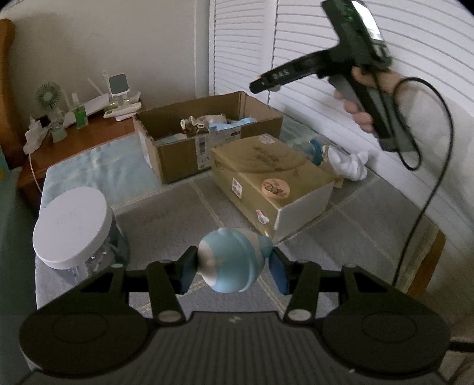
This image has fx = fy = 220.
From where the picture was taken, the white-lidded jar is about 16.8 centimetres away.
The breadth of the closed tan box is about 14.0 centimetres.
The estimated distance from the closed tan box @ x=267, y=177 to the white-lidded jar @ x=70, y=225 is 20.7 centimetres.
